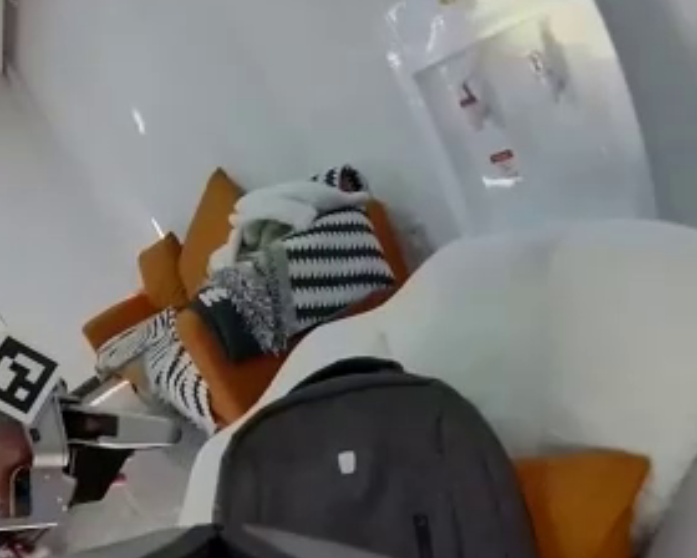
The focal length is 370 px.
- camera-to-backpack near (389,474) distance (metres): 0.343
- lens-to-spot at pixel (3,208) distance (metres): 1.950
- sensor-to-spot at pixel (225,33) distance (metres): 1.064
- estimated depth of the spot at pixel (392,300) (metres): 0.597
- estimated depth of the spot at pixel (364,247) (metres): 0.928
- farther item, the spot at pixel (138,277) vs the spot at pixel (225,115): spot at pixel (138,277)
